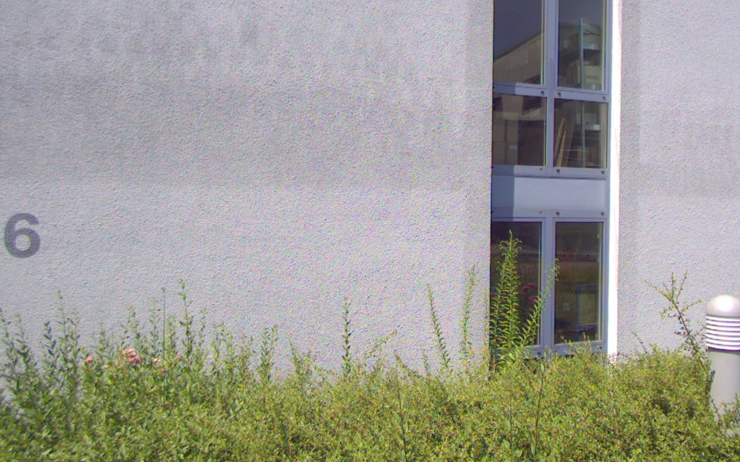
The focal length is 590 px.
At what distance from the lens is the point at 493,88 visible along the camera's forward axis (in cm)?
688

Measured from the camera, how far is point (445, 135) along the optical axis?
22.3 ft

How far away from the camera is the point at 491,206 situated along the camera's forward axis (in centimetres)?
723

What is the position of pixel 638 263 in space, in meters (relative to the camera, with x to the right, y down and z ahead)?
(3.60, 0.42, 7.82)

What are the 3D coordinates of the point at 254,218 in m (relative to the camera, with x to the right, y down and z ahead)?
(-1.21, -0.13, 6.17)

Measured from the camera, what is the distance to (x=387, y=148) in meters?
6.59

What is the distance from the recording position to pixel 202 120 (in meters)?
5.96

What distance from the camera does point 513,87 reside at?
7.22 meters

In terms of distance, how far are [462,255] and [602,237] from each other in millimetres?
2185

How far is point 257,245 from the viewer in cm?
617

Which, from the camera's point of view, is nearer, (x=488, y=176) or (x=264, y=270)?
(x=264, y=270)

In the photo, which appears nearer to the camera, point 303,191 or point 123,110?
point 123,110

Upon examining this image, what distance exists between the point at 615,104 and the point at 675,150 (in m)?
1.13

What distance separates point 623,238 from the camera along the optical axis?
7.72 metres

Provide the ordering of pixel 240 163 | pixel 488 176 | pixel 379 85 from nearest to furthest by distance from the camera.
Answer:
pixel 240 163
pixel 379 85
pixel 488 176

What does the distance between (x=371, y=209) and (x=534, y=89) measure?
269 cm

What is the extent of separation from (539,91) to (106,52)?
4.98 metres

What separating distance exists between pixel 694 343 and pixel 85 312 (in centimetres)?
777

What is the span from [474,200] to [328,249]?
6.12ft

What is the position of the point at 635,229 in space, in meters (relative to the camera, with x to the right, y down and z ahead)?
(3.54, -0.02, 7.77)

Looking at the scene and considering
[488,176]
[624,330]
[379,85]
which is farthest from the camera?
[624,330]

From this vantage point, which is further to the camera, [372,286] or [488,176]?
[488,176]

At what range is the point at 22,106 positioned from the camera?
5419mm
